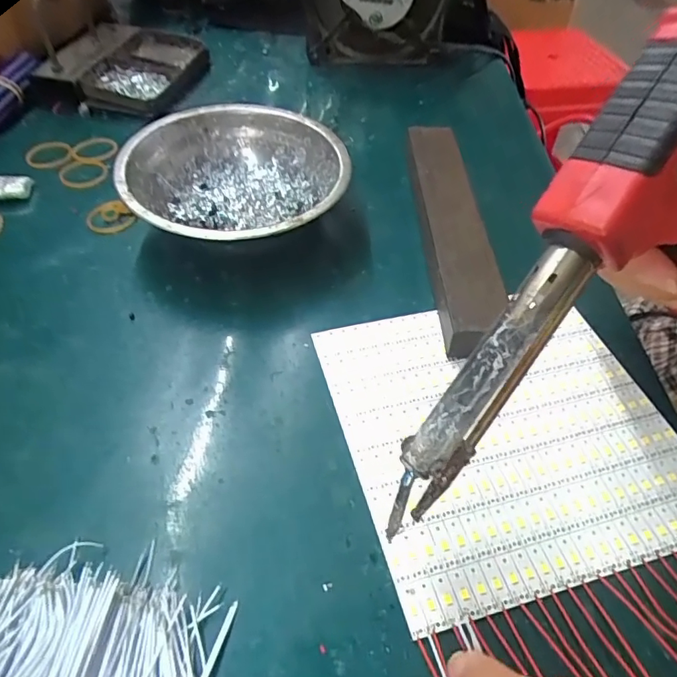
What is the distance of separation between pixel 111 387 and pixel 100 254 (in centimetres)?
9.7

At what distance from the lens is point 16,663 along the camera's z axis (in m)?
0.15

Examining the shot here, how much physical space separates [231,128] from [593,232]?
0.829 ft

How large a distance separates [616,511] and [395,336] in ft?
0.40

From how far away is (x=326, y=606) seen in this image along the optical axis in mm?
179

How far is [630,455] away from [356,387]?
122 millimetres

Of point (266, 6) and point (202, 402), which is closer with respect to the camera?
point (202, 402)

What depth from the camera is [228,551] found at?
0.624 feet

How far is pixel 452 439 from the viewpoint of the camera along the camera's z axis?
158mm

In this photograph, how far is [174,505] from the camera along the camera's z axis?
20.1 centimetres

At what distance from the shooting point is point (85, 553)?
0.611 feet

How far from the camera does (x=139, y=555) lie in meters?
0.19

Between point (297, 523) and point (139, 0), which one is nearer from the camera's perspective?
point (297, 523)

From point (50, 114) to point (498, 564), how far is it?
1.407 feet

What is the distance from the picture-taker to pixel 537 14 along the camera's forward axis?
1302 mm

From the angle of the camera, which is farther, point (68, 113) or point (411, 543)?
point (68, 113)

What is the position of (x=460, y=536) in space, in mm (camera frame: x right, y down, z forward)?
(47, 76, 194)

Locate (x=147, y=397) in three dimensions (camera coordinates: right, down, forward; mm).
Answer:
(-87, 27, 232)

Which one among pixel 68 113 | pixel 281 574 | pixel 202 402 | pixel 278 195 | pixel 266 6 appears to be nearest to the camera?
pixel 281 574

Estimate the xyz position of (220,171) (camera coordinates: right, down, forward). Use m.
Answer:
(-0.077, -0.109, 0.332)

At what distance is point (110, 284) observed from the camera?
278mm

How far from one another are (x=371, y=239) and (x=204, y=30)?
329mm

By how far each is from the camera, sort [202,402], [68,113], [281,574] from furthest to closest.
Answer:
[68,113] → [202,402] → [281,574]
